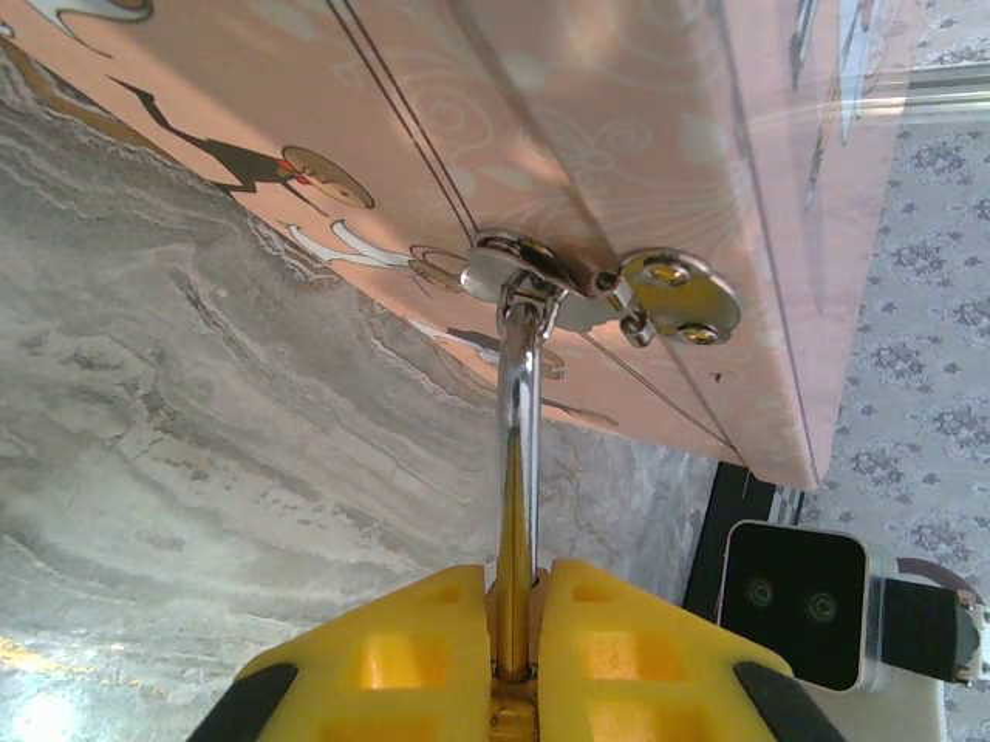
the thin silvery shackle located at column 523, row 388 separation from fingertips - 4 cm.
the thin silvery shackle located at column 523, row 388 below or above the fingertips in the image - Above.
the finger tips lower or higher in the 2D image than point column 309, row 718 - Higher.
